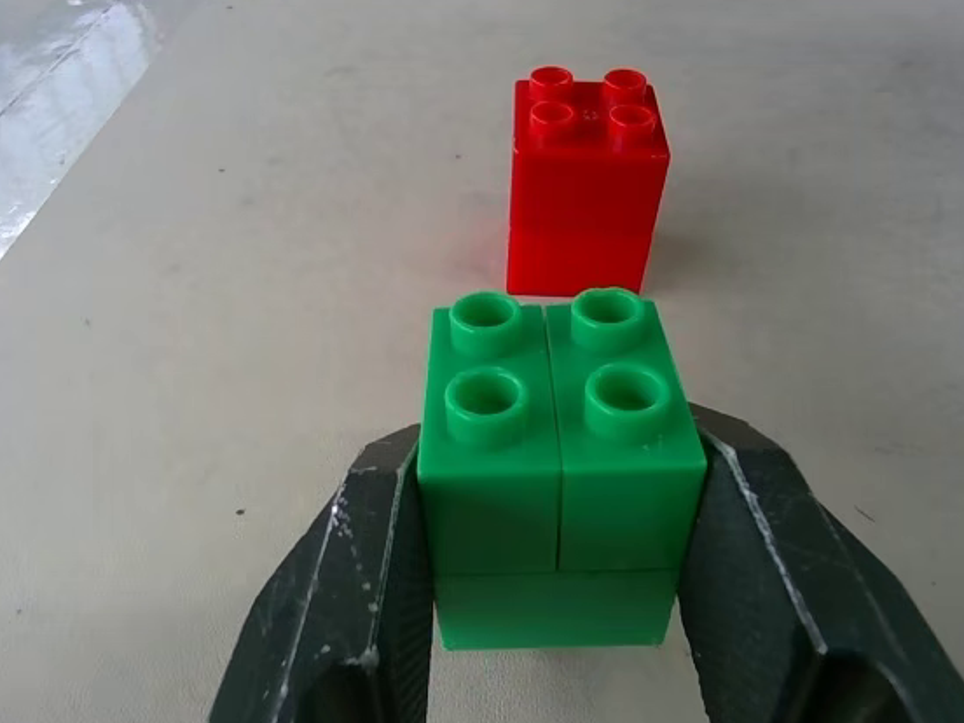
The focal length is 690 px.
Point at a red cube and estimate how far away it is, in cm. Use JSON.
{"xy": [591, 182], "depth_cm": 14.2}
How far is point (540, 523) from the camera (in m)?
0.083
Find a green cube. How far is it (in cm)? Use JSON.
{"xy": [550, 489], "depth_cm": 7.9}
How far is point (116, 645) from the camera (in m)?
0.104
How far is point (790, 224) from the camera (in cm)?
17.1
